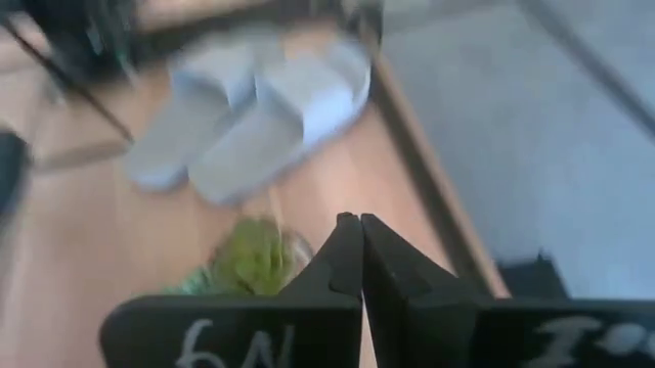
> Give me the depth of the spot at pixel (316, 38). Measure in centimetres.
49.2 cm
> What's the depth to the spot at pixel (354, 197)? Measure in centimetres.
37.1 cm
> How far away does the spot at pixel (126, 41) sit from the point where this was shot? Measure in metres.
0.489 m
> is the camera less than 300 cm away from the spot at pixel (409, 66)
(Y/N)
Y
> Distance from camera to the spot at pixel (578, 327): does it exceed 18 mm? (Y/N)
Y
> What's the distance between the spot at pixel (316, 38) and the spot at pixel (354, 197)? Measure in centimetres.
26.4 cm
